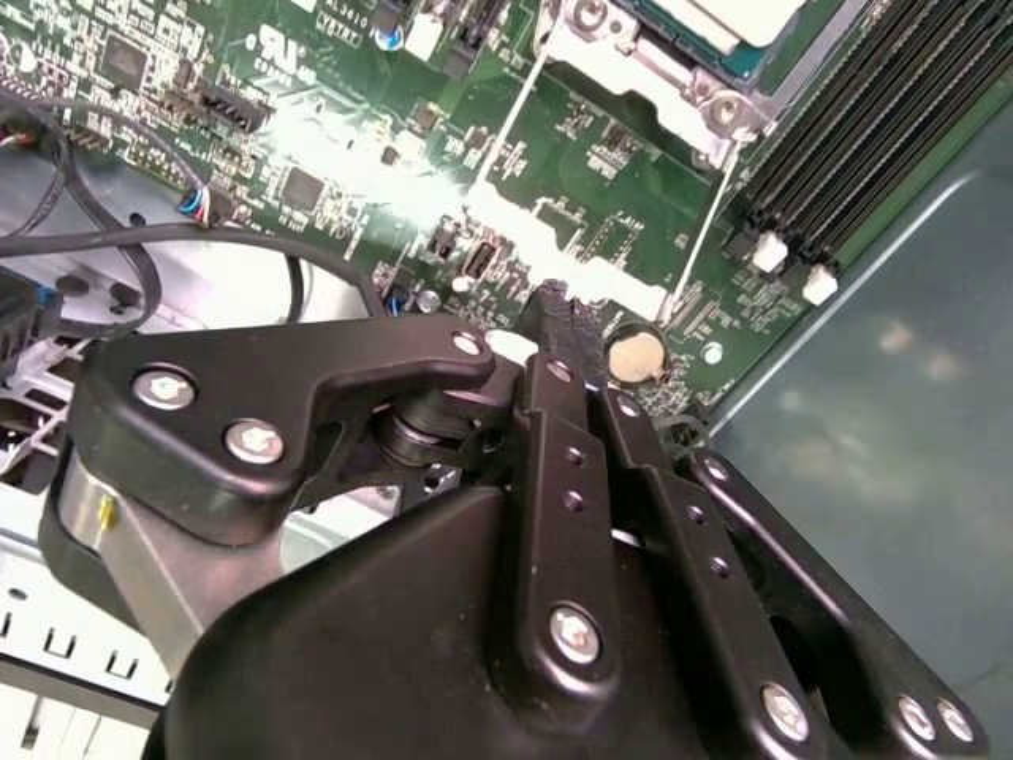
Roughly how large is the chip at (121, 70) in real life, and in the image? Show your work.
Physical size ≈ 1.3 cm
Edge pixels: (117, 86), (130, 42)
Size in pixels = sqrt((130 - 117)^2 + (86 - 42)^2) = 46 px
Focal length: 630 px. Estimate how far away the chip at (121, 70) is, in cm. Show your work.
Depth = focal length * physical size / size in pixels = 630 * 1.3 / 46 = 17.8 cm
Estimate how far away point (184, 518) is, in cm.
6.7
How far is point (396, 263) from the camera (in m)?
0.209
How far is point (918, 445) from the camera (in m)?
0.218
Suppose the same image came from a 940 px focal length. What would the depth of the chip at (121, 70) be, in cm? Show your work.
Depth = focal length * physical size / size in pixels = 940 * 1.3 / 46 = 26.6 cm
